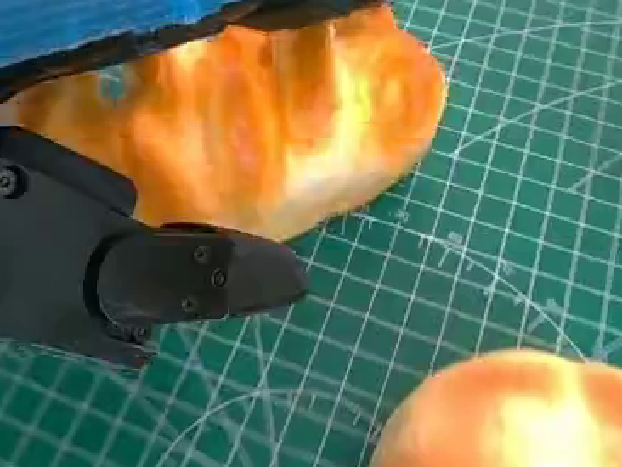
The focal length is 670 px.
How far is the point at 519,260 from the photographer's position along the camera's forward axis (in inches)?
7.47

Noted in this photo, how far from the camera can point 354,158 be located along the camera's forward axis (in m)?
0.162

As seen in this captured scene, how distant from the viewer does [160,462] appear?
0.160m

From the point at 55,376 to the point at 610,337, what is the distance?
144 millimetres

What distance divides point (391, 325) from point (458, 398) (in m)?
0.046

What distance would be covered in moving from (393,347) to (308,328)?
0.022 metres

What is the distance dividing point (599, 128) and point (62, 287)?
0.179 m

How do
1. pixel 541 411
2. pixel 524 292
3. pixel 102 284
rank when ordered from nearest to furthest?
pixel 102 284, pixel 541 411, pixel 524 292

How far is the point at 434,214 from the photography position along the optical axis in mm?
195

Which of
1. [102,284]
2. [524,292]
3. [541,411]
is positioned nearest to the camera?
[102,284]

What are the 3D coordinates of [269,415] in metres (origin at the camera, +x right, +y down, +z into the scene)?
(-0.010, 0.045, 0.166)

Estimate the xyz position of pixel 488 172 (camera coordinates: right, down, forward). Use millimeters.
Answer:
(53, -19, 203)

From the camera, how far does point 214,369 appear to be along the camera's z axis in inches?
6.74

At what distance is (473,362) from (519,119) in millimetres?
98

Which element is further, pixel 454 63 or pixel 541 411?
pixel 454 63

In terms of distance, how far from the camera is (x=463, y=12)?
23.4 centimetres

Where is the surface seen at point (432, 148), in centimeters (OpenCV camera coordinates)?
(3.7, -2.6, 20.6)

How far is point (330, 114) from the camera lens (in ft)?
0.514

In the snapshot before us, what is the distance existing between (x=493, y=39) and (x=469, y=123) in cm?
3.8

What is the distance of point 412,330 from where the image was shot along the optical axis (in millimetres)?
178

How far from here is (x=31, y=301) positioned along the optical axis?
0.281 ft

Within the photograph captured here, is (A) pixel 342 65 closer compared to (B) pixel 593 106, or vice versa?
(A) pixel 342 65

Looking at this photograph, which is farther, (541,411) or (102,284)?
(541,411)
